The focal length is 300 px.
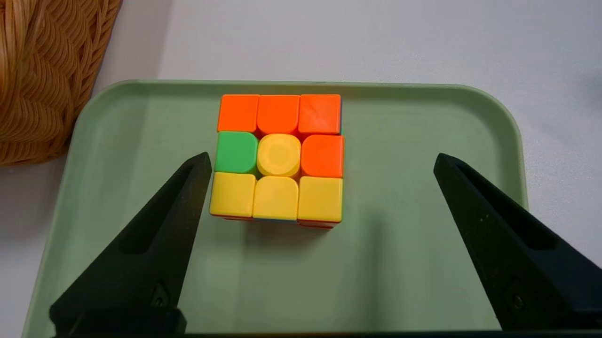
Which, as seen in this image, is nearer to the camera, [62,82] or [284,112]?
[284,112]

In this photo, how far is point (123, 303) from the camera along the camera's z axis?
0.204ft

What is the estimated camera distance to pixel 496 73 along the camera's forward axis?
0.191m

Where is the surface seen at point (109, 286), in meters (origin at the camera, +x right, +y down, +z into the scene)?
(-0.041, 0.025, 0.065)

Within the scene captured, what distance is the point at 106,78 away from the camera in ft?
0.713

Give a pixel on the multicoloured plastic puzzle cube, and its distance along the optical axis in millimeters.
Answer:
(277, 155), 129 millimeters

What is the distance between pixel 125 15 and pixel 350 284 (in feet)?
0.822

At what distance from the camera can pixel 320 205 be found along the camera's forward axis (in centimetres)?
12.3

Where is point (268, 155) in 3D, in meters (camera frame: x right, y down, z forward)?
(-0.014, -0.007, 0.129)

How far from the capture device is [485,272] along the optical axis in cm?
9.1

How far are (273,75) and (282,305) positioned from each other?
144 mm

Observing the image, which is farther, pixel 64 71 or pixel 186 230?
pixel 64 71

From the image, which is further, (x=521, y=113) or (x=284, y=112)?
(x=521, y=113)

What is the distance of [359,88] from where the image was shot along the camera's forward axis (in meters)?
0.186

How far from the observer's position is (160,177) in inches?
7.57

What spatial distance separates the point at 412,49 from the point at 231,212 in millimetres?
161

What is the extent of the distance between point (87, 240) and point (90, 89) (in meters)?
0.105

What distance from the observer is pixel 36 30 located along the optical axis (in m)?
0.140
